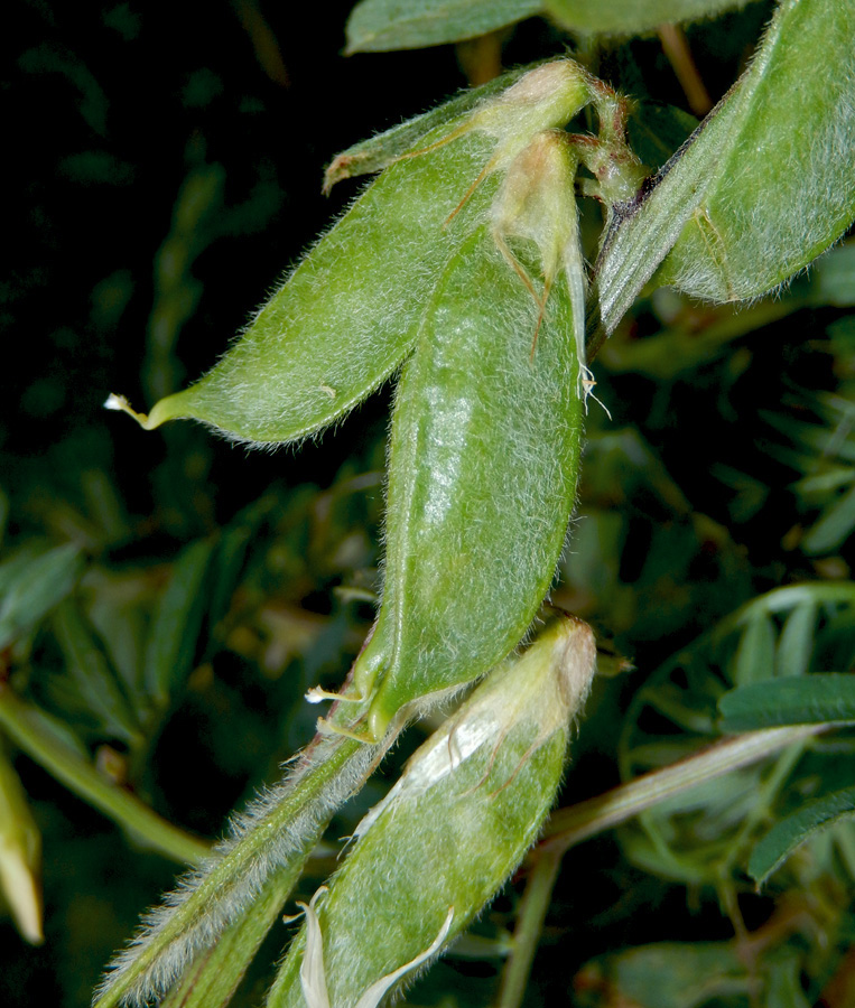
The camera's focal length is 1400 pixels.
Question: What is the true 3D distance from the green stem at (668, 784) to the green seed pod at (475, 481)?
Answer: Around 1.3 inches, point to point.

Question: the green seed pod at (475, 481) how wide
Answer: Looks like 0.3 inches.

Question: So which is further, the green stem at (668, 784) or the green seed pod at (475, 481)?
Answer: My answer is the green stem.

